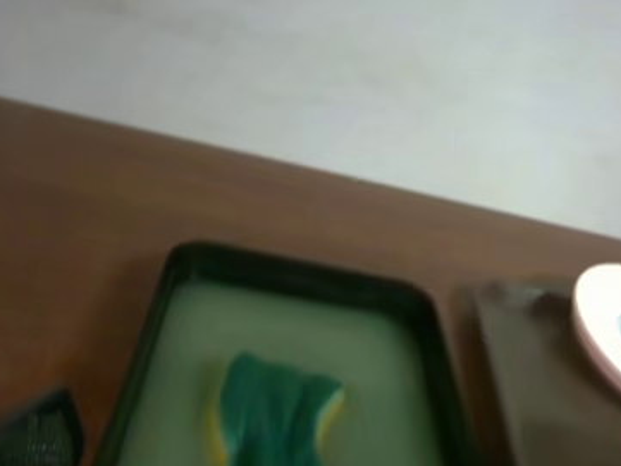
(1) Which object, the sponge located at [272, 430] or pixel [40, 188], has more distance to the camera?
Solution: pixel [40, 188]
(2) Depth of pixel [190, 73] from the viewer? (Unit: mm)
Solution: 601
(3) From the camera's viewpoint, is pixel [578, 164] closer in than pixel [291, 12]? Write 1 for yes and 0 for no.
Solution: 0
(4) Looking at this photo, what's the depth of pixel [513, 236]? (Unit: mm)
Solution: 631
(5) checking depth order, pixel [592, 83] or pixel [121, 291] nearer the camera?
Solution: pixel [121, 291]
